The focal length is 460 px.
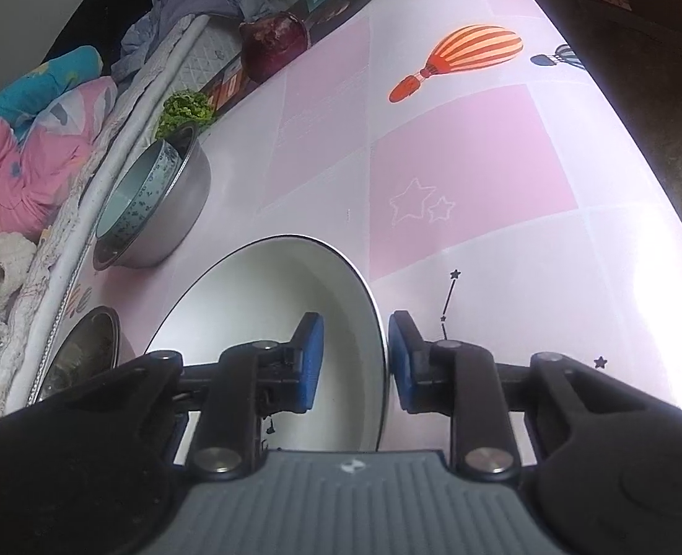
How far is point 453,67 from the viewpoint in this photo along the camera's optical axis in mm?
259

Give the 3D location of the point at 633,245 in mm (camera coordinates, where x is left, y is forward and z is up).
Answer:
(-110, 150, 9)

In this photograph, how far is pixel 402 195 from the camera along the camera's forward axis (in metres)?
0.232

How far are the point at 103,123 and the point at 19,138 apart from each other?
0.285 m

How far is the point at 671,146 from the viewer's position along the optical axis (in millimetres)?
614

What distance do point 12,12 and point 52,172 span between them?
154.6cm

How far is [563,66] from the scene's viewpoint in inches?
9.18

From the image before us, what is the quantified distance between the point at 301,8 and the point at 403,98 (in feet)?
2.032

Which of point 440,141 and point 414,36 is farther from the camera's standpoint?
point 414,36

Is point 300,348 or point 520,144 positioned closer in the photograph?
point 300,348

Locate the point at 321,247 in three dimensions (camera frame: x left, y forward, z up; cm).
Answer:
(0.8, 18.5, 1.2)

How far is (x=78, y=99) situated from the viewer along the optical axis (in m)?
1.113

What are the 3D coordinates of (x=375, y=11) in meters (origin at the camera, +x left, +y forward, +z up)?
(-0.032, 0.383, 0.247)

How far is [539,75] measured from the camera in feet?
0.749

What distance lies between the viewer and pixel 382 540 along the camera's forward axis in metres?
0.047

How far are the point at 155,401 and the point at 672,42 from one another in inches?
38.48

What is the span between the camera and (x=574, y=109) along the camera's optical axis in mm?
205

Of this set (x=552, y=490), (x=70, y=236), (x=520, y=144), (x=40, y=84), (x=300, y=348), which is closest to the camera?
(x=552, y=490)

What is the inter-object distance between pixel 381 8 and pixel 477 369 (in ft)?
1.298

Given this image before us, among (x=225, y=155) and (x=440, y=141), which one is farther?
(x=225, y=155)

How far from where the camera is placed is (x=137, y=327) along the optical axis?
1.249ft

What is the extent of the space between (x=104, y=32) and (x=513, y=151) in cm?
214.5

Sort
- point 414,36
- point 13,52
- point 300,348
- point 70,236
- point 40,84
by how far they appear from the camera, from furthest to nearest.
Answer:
point 13,52
point 40,84
point 70,236
point 414,36
point 300,348
